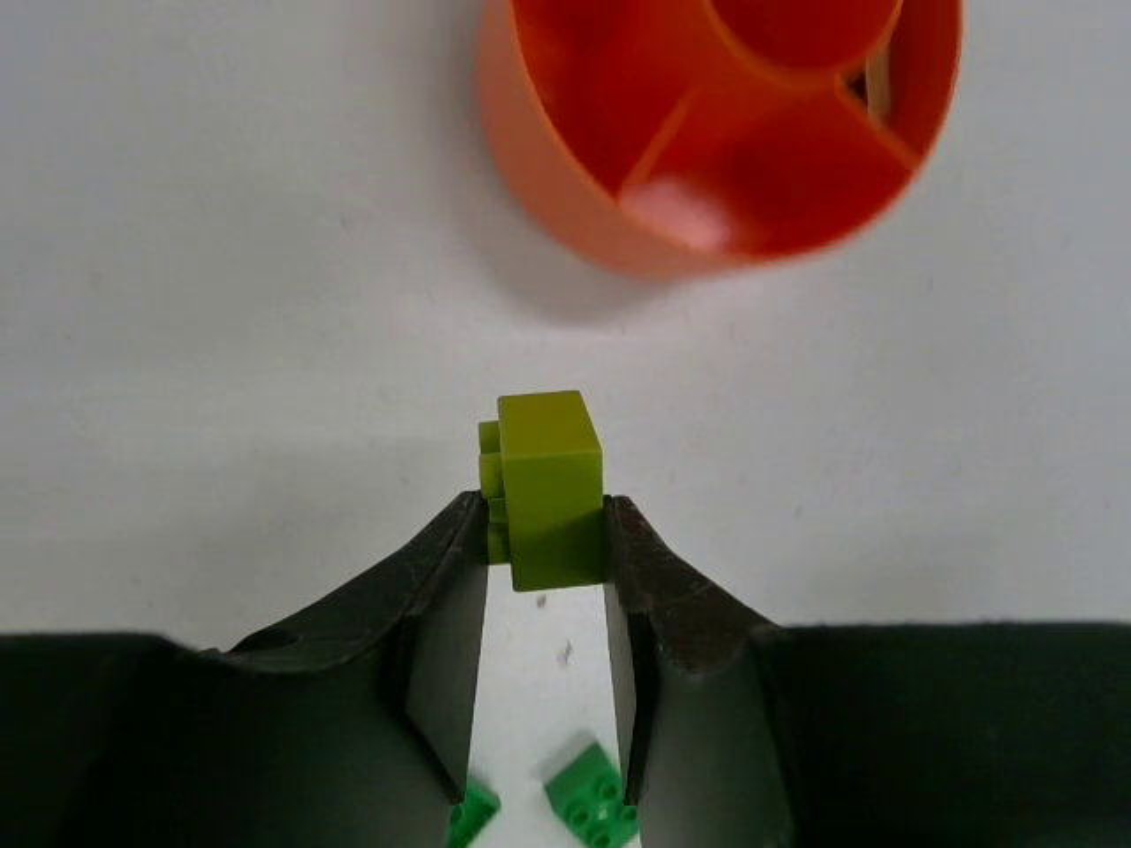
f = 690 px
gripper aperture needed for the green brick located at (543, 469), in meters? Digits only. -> 0.024
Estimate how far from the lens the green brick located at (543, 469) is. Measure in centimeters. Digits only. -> 13.2
